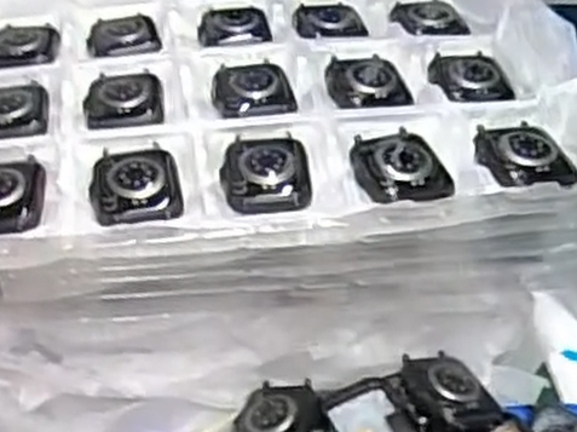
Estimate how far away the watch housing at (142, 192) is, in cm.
39.5
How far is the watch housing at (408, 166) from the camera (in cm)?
40.6
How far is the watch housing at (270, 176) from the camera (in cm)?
39.8
